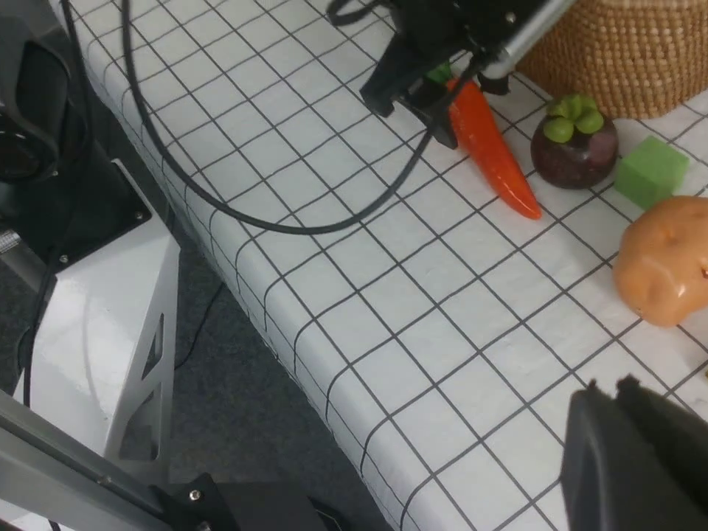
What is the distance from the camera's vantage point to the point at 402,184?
56.1 cm

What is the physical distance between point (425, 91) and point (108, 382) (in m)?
0.325

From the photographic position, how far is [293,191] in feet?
1.888

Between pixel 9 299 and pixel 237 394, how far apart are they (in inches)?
25.27

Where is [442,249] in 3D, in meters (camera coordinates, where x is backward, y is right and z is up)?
(-0.524, 0.069, 0.012)

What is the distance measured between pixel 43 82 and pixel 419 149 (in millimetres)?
287

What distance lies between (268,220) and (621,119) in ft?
1.013

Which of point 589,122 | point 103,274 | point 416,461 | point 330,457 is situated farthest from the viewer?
point 330,457

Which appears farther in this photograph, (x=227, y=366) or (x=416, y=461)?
(x=227, y=366)

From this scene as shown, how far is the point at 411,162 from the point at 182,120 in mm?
234

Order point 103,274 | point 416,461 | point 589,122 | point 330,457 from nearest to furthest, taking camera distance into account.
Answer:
point 416,461
point 589,122
point 103,274
point 330,457

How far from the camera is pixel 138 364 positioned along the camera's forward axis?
21.52 inches

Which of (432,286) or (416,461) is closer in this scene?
(416,461)

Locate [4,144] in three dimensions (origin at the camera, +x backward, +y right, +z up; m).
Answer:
(-0.461, -0.240, 0.083)

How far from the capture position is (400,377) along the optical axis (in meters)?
0.469

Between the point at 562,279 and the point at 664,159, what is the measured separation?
0.115 m

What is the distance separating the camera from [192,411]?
137.2 cm

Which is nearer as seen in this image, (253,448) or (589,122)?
(589,122)

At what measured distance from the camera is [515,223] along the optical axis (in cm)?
52.8

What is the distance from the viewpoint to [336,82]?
25.34 inches

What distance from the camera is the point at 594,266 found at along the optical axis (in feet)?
1.630

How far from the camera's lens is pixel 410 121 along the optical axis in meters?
0.604

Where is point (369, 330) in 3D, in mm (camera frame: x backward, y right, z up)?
(-493, 12, -48)
